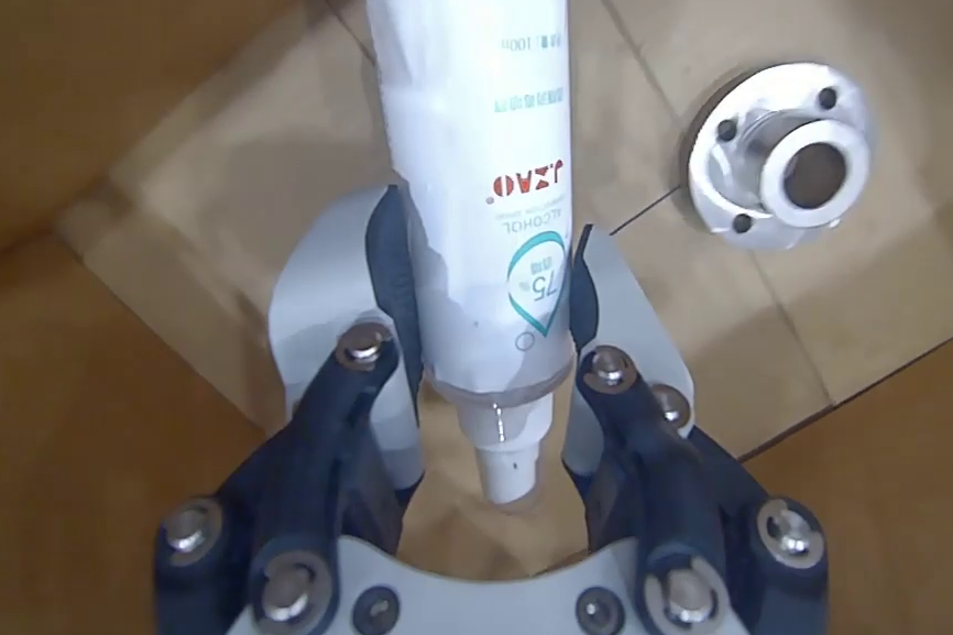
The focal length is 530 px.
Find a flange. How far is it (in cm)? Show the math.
Location: (777, 155)
Endpoints: (685, 162), (871, 150)
Size in pixels = √((871 − 685)² + (162 − 150)²) = 186 px
Actual size ≈ 4.9 cm
Distance from the camera = focal length × actual size ÷ size in pixels = 530 × 4.9 ÷ 186 = 14.0 cm
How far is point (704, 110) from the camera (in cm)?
15.6
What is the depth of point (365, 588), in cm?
6.1
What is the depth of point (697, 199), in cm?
15.8
